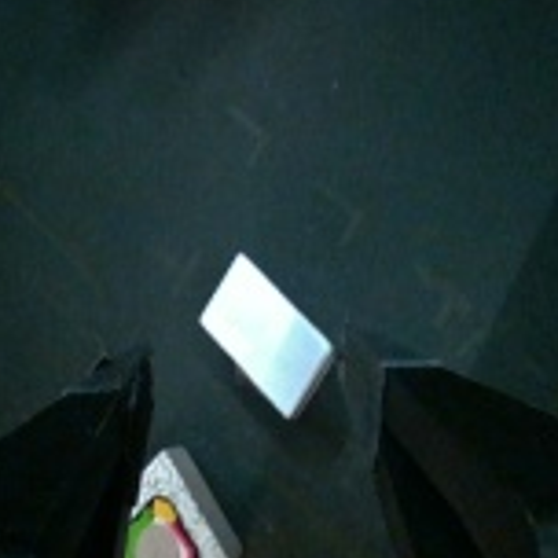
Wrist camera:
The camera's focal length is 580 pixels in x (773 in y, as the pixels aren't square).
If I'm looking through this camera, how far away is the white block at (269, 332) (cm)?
The depth is 18cm.

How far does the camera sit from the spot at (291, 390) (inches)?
7in, roughly.

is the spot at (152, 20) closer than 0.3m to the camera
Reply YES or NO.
YES.

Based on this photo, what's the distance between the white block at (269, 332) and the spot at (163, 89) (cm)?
Estimated: 10cm.

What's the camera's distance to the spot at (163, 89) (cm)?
I'd estimate 24cm.

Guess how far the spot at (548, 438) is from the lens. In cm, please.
Maybe 9cm.

